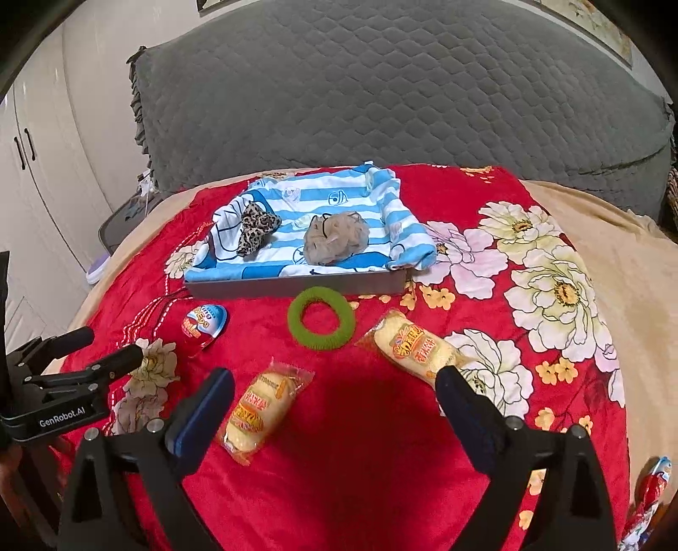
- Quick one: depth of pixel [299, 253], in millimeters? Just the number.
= 369
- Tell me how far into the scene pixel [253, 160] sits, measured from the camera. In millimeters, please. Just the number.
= 643
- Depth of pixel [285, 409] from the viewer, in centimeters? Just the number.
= 20.8
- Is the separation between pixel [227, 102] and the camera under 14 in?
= no
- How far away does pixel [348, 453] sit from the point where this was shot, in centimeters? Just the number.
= 18.6
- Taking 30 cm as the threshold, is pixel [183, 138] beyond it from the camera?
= yes
